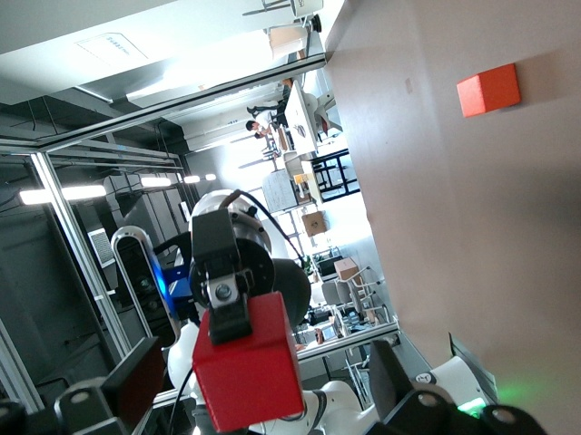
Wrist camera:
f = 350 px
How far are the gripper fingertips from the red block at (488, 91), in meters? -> 0.429 m
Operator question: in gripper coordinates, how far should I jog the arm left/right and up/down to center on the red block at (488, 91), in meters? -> 0.257 m to the right; 0.186 m up
